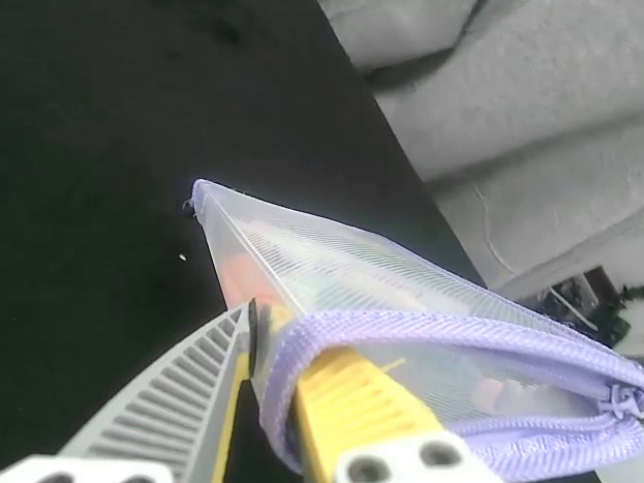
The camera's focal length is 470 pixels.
Question: Report the depth value at the spot at (84, 249). Answer in millimetres.
Answer: Looks like 307 millimeters.

Question: The spot at (200, 322) is how far from the spot at (409, 180)? Answer in millimetres.
Answer: Somewhere around 241 millimeters.

Question: What's nearer the camera in this picture, the spot at (289, 118) or the spot at (19, 216)?
Answer: The spot at (19, 216) is closer.

Question: Depth-wise, the spot at (530, 271) or the spot at (387, 30): which comes first?
Answer: That's the spot at (387, 30).

Question: Compute the depth of the spot at (200, 322) in camera coordinates. Answer in millimetres.
Answer: The spot at (200, 322) sits about 331 millimeters away.

Question: So how far is the spot at (84, 249) from the spot at (530, 271)? Answer in millimetres.
Answer: Best guess: 558 millimeters.

Question: the spot at (409, 180) further than 300 millimeters from cam
Answer: yes

